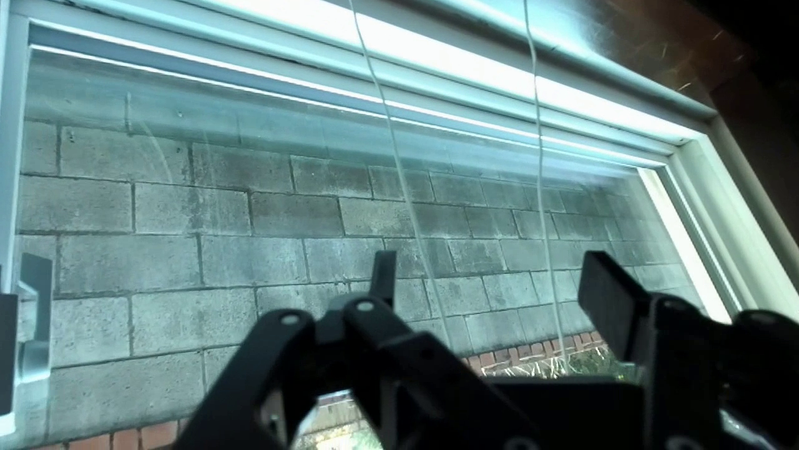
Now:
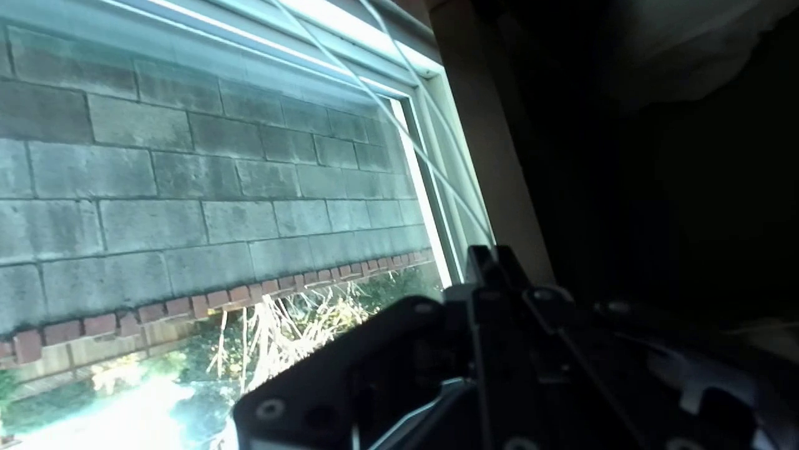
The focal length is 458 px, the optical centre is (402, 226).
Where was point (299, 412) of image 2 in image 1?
on the gripper
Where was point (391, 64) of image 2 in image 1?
[649, 139]
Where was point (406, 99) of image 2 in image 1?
[659, 167]
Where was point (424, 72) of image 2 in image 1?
[677, 140]
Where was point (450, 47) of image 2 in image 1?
[742, 117]
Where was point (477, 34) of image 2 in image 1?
[767, 104]
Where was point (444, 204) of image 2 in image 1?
[720, 264]
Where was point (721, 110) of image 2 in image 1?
out of view
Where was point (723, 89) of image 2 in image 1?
out of view
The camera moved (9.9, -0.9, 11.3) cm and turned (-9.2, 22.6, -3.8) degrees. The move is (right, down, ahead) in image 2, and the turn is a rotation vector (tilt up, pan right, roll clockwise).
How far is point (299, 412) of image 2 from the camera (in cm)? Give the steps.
Match in image 1: it moves with the camera, so can't triangulate
Depth by eye ≈ 8.4 cm
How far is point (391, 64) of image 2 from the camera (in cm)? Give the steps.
Match in image 1: (649, 139)
Lens distortion: small
Without the rotation = (649, 139) rotated by (9.2, -22.6, 3.8) degrees = (460, 84)
Shift in x = 460 - 391 = 69 px
Pixels from centre = 460 - 402 = 58 px
Depth = (focal length × move right - pixels from centre × move ahead) / shift = (458 × 9.9 - 58 × 11.3) / 69 = (4534.2 - 655.4) / 69 = 3878.8 / 69 = 56.2 cm
